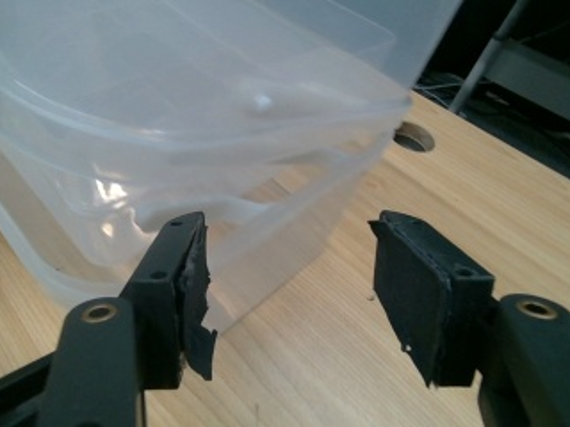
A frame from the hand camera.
Question: is pixel x=440, y=201 closer than 70 centimeters to the camera
Answer: yes

Question: Give me the range from the camera to pixel x=408, y=187. (Unit: centimetres) Leave out the unit.
Answer: 34.1

Question: How far is pixel x=155, y=330 from me, looking through this camera? (Unit: centimetres) Leave out the unit.
Answer: 7.0

Question: Pick the farther one: pixel x=490, y=315 or pixel x=250, y=353.
Answer: pixel x=250, y=353

Question: Where along the depth axis is pixel x=323, y=401, counting from the camera? (Unit: centimetres) Leave out the unit.
Answer: 20.7

Question: Estimate how far from the lens pixel x=394, y=397 is. (Unit: centimetres) Leave out the unit.
Answer: 21.7

